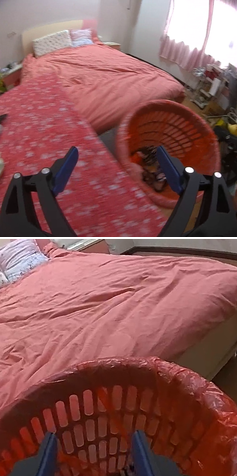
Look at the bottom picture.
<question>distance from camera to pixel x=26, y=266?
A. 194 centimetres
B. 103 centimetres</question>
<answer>A. 194 centimetres</answer>
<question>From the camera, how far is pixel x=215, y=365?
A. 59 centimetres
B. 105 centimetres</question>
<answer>B. 105 centimetres</answer>
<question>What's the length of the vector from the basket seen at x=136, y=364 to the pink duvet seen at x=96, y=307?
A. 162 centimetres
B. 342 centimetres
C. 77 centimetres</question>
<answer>C. 77 centimetres</answer>
